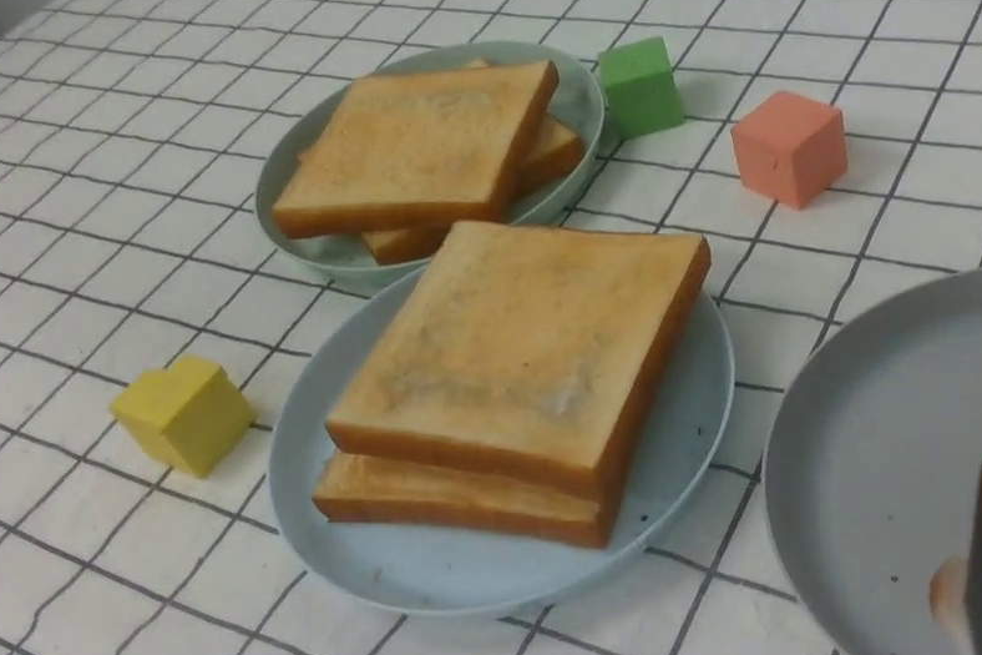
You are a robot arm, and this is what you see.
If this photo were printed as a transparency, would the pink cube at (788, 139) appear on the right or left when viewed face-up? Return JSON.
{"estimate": "right"}
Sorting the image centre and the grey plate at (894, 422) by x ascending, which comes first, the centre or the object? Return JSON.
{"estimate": "the centre"}
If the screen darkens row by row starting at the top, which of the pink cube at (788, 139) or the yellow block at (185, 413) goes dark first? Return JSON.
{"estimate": "the pink cube"}
